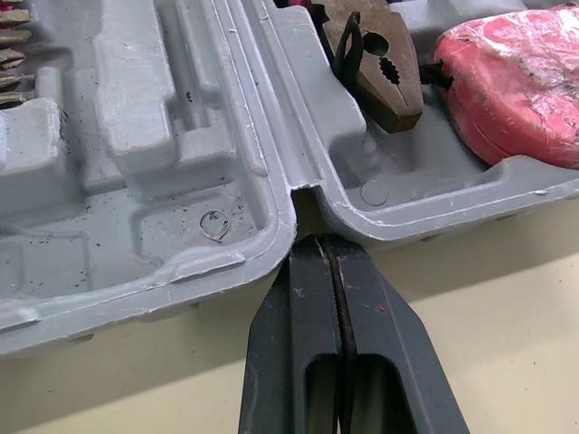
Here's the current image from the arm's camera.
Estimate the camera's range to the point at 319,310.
2.5in.
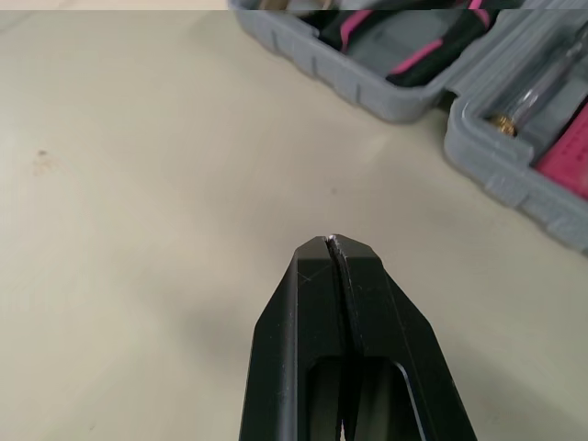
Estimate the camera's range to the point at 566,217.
5.7in.
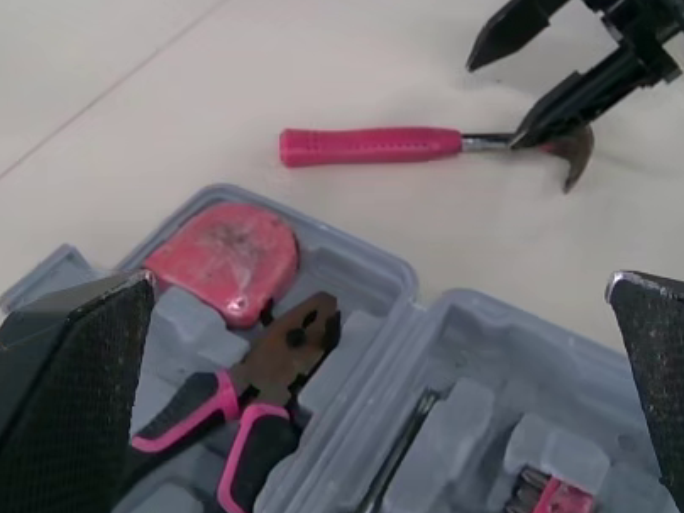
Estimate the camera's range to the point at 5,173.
14.4in.
